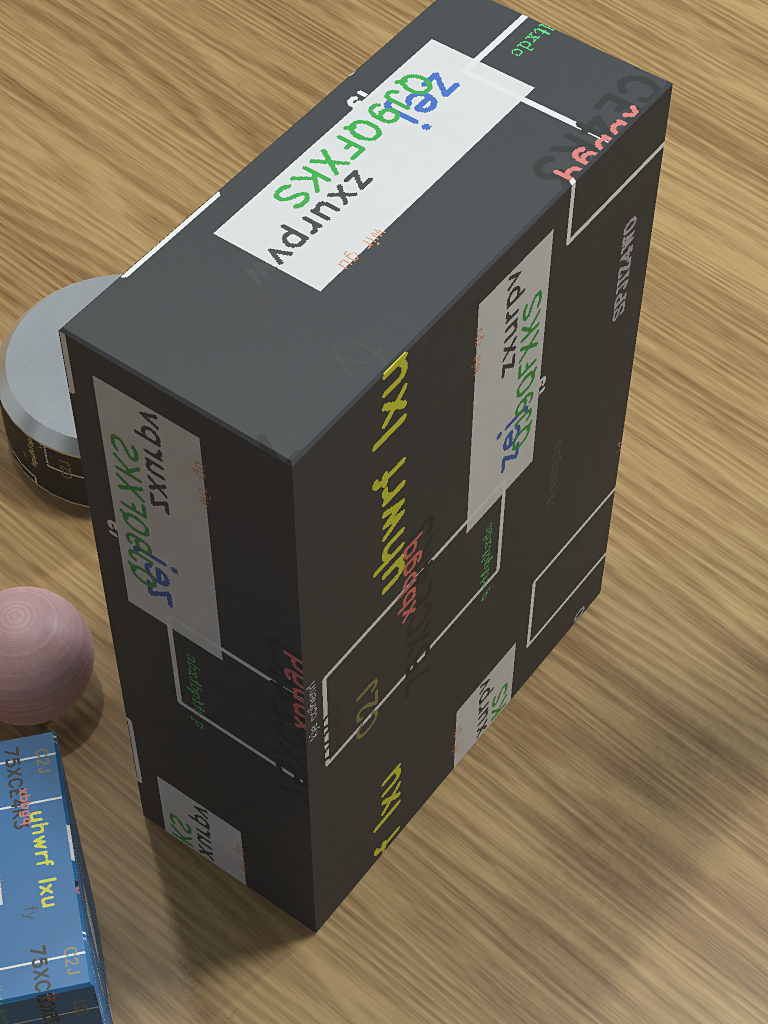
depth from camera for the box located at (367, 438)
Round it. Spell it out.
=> Eighteen inches
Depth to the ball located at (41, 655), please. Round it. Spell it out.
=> Twenty-five inches
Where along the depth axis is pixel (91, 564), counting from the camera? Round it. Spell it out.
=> Twenty-seven inches
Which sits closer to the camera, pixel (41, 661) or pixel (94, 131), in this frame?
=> Pixel (41, 661)
